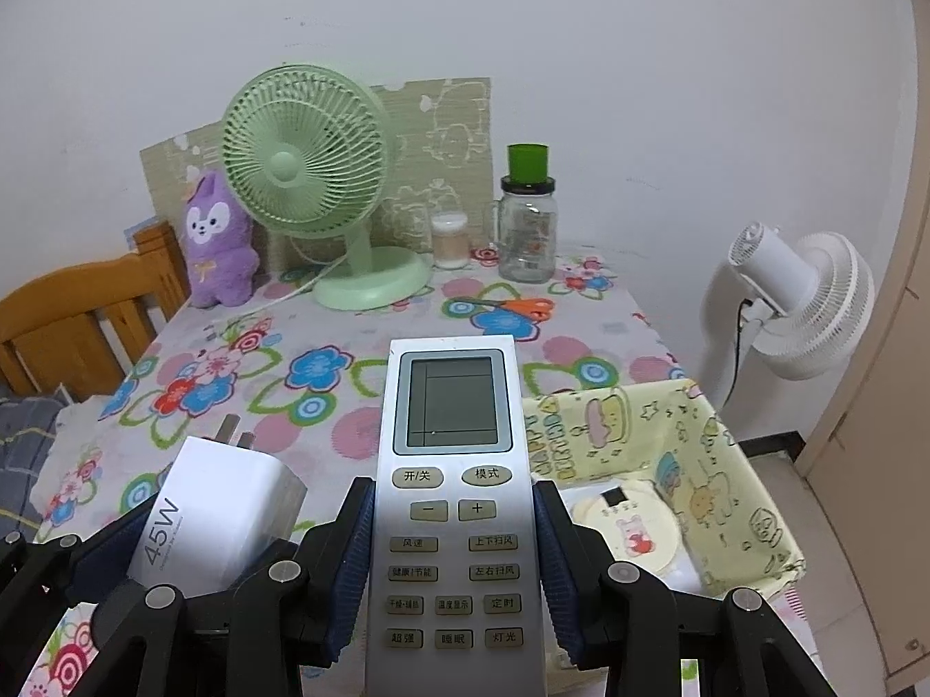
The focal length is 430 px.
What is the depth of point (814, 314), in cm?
48.7
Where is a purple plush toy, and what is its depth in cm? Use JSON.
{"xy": [220, 243], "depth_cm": 53.9}
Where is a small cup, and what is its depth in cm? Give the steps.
Position in the image: (450, 239)
Edges: (448, 211), (452, 268)
Apparent size = sqrt((452 - 448)^2 + (268 - 211)^2) = 57 px
Actual size ≈ 8.5 cm
Distance from the camera = focal length * actual size / apparent size = 430 * 8.5 / 57 = 64.1 cm
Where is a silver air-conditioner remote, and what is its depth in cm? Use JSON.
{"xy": [450, 519], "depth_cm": 10.6}
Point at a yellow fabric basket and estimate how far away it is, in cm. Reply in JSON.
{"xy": [726, 463], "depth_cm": 20.7}
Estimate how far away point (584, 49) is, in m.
0.46
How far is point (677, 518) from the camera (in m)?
0.26
